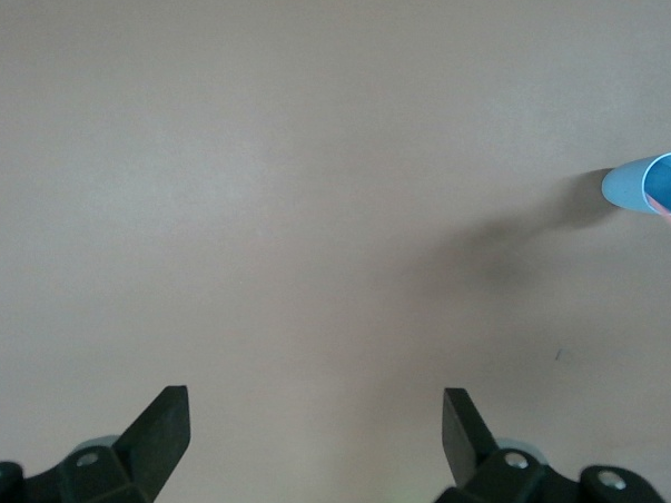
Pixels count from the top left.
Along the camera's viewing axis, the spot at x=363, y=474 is 68.6 cm out.
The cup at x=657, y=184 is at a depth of 59.0 cm.
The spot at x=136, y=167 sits 62.5 cm from the camera.
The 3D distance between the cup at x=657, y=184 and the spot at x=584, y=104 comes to 15.1 cm.
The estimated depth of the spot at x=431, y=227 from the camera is 63.5 cm.
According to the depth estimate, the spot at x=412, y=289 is 64.7 cm from the camera.
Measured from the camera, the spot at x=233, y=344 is 65.9 cm away.
